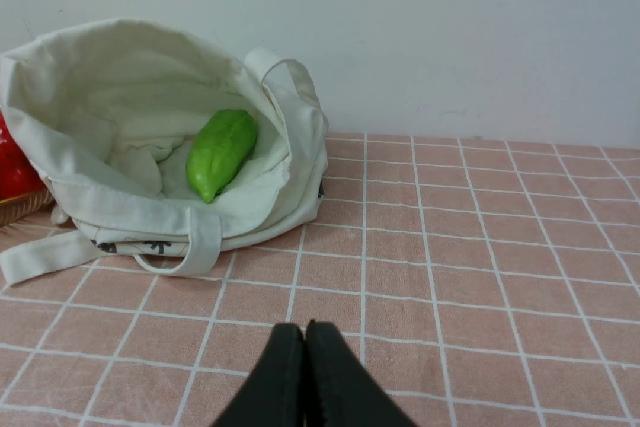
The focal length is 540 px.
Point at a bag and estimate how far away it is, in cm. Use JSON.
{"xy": [91, 195], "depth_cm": 35.1}
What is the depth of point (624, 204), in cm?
46.5
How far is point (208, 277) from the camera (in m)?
0.378
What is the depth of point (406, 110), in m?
0.555
